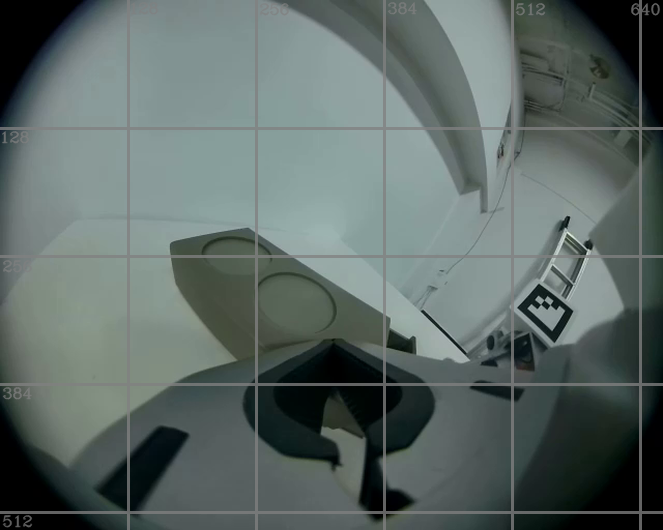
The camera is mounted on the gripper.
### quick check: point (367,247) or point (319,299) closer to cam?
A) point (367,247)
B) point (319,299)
B

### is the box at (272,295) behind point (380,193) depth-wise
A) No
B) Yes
A

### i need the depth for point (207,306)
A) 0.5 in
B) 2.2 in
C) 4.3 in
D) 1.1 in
C

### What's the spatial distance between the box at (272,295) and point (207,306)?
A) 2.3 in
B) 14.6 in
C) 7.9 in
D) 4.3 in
A

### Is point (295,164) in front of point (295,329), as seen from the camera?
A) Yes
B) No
B

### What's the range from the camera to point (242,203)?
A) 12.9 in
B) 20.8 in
A

